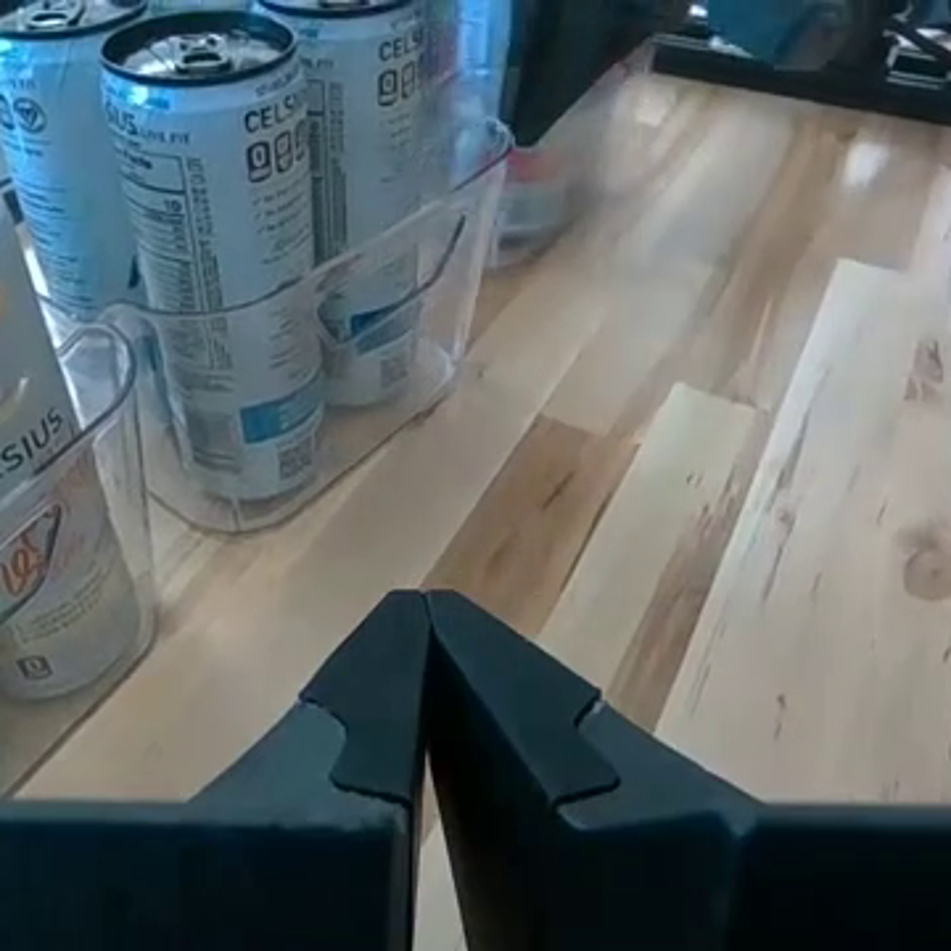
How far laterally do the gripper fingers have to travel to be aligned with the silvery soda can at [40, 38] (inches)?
Should be 3.8 inches left.
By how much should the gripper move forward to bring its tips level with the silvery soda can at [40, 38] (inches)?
Around 6.5 inches to go.
